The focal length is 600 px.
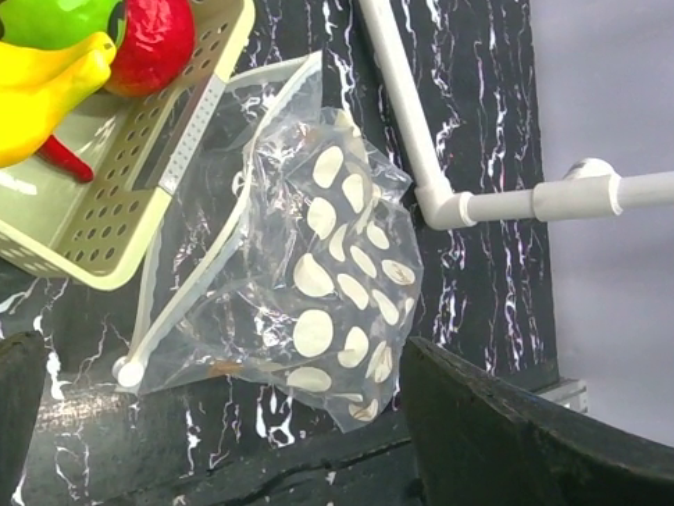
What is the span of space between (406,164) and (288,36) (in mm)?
183

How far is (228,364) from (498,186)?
517mm

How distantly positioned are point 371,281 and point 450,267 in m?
0.255

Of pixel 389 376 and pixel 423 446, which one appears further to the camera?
pixel 389 376

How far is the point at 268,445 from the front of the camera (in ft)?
1.507

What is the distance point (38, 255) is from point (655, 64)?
80.8cm

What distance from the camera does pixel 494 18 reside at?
2.580 ft

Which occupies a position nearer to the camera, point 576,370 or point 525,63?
point 525,63

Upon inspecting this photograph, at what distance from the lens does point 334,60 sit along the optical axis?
55.2 cm

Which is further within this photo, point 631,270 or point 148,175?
point 631,270

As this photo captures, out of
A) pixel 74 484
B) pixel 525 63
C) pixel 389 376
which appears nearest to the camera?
pixel 74 484

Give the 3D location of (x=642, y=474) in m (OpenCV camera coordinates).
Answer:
(0.031, 0.023, 0.068)

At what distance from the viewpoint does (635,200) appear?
0.519 meters

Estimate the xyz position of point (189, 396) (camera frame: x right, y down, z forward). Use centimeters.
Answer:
(-10.3, 10.1, 40.7)

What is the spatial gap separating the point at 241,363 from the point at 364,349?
9.3cm

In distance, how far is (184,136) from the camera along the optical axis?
12.57 inches

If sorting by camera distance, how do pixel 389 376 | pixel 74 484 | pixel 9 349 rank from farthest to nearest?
pixel 389 376 → pixel 74 484 → pixel 9 349

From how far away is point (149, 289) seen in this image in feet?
1.065

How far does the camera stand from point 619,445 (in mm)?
86

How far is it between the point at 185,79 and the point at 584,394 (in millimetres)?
713

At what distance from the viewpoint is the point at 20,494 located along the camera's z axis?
0.312 m

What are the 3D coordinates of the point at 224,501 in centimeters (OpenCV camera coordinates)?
(-8.3, 18.3, 43.0)

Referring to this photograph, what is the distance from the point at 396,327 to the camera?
44.5cm
